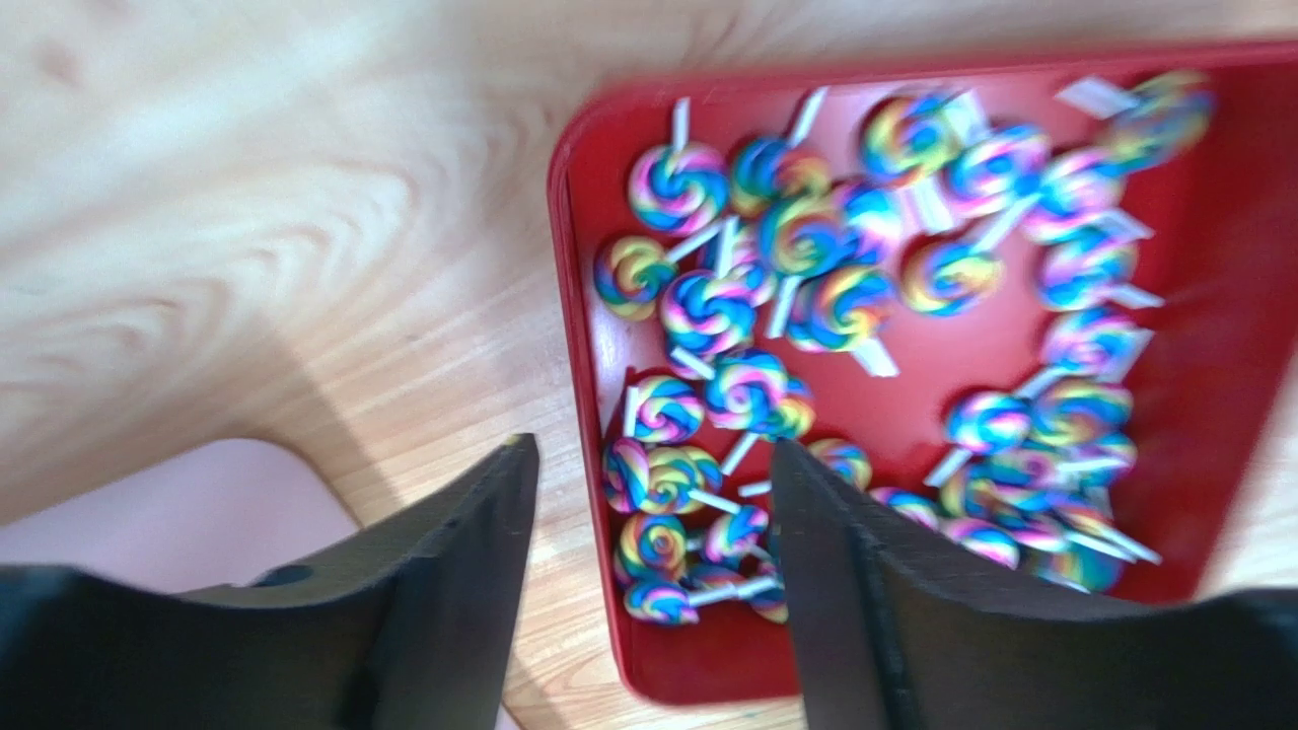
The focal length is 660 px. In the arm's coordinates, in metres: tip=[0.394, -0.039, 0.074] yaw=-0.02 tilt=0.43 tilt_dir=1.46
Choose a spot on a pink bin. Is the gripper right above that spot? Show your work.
Pink bin: pixel (183, 510)
Spot straight below the gripper: (648, 335)
Error right in the picture: about -0.129 m
Error up in the picture: about -0.033 m
Picture right, in the arm's axes = (cos(yaw), sin(yaw)) = (cos(-0.02), sin(-0.02)) = (1.000, -0.020)
Picture up, in the arm's axes = (-sin(yaw), cos(yaw)) = (0.020, 1.000)
Move = error right * picture right + error up * picture up = -0.129 * (1.000, -0.020) + (-0.033) * (0.020, 1.000) = (-0.130, -0.030) m
Goal = tip + move = (0.394, -0.039) + (-0.130, -0.030) = (0.264, -0.069) m
Distance to move = sqrt((-0.130)^2 + (-0.030)^2) = 0.133 m
Lined up (within 0.02 m)? 0.133 >= 0.02, so no
